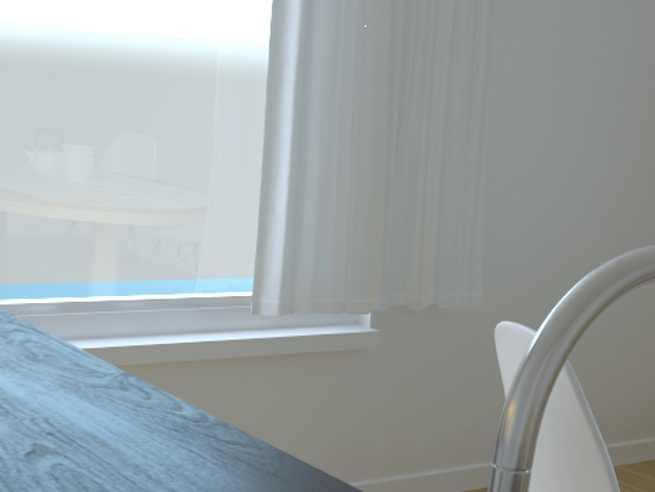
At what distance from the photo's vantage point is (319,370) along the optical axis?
3.54 m

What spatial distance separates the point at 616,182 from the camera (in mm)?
4134

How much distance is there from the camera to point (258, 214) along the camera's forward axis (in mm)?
3461

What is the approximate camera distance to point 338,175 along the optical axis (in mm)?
3350

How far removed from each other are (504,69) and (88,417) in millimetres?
2992

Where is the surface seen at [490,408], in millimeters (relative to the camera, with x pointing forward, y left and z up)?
(3948, -521, -516)

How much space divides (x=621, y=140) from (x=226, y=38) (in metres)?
1.49

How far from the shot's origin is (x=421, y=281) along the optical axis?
3.57 meters

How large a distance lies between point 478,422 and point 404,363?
383 mm

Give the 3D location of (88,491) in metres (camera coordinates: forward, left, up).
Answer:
(0.78, 0.15, -0.15)

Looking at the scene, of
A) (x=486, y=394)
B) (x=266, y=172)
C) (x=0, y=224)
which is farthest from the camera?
(x=486, y=394)

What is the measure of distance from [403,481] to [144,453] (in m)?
2.98

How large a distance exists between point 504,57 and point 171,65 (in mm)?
1085

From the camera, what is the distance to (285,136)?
328 cm

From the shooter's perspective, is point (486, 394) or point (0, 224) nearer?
point (0, 224)

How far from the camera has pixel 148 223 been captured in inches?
129

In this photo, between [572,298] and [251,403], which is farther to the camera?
[251,403]

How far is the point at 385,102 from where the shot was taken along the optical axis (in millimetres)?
3378

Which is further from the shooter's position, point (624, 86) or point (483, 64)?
point (624, 86)

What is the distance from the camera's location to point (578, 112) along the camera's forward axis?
3.98 metres

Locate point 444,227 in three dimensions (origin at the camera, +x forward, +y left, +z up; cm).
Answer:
(362, -34, 5)

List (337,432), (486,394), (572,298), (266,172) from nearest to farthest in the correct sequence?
(572,298)
(266,172)
(337,432)
(486,394)

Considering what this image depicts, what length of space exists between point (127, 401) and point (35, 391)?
8 cm
